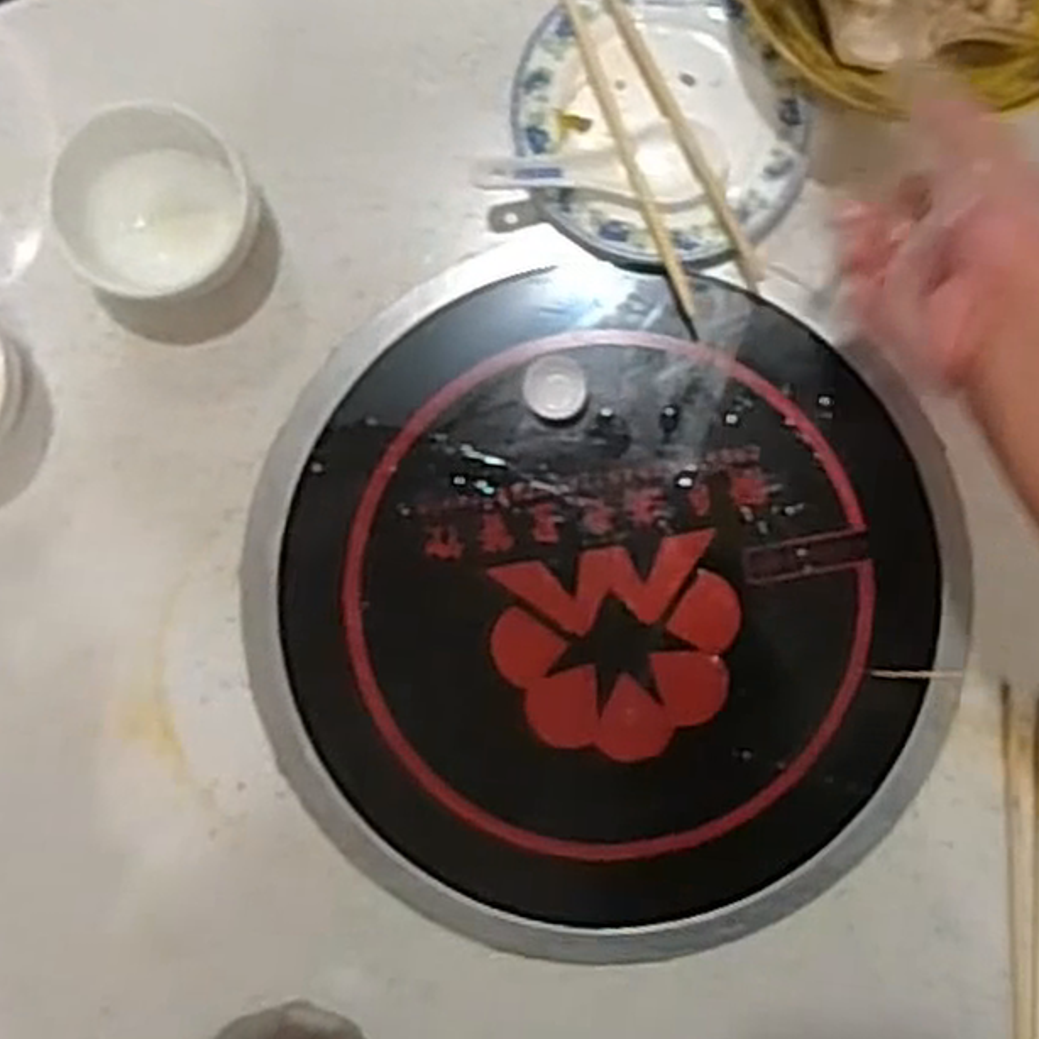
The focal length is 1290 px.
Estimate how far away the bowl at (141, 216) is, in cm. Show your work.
Edges: (49, 203), (260, 203)
Actual size ~ 10.5 cm
Size in the image = 260 - 49 = 211 px
Distance = focal length * actual size / size in the image = 1290 * 10.5 / 211 = 64.2 cm
